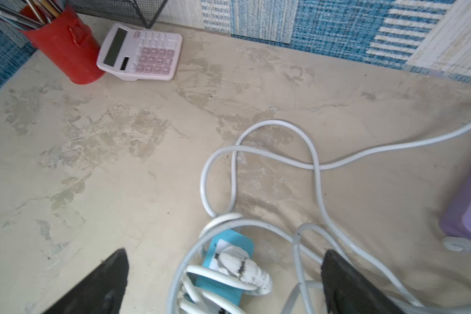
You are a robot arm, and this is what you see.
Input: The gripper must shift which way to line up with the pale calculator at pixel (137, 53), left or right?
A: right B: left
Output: B
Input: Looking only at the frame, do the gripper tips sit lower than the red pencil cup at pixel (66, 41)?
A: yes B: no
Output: A
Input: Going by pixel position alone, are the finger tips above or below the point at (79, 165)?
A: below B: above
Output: A
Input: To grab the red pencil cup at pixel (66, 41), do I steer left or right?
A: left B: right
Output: A
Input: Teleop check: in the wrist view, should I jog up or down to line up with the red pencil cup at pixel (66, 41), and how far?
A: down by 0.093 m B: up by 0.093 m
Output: B
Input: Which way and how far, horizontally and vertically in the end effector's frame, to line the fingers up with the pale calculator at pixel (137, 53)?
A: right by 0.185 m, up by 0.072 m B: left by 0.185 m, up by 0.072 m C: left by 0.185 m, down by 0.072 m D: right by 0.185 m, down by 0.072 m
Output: B
